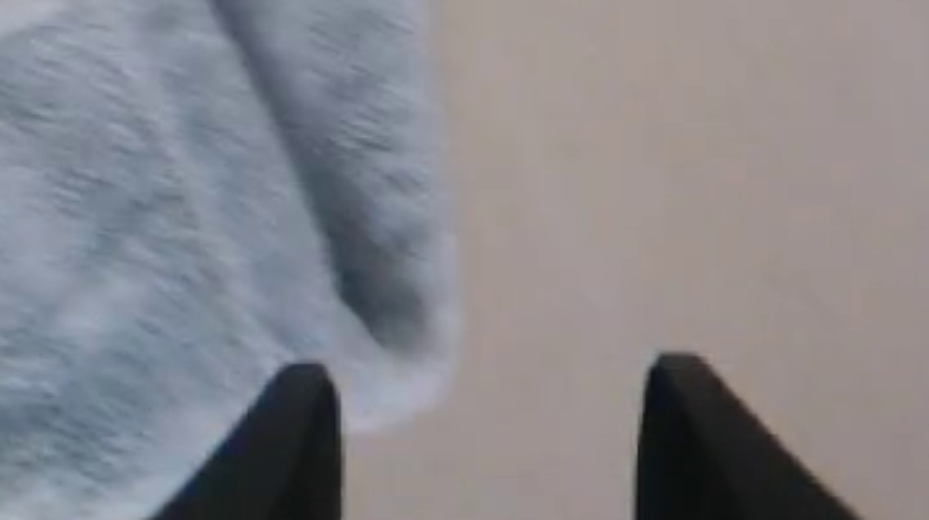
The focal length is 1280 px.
1. Are you pointing at the towel at (6,193) closely enough that the miss is under 4.9 centimeters? (yes/no)
No.
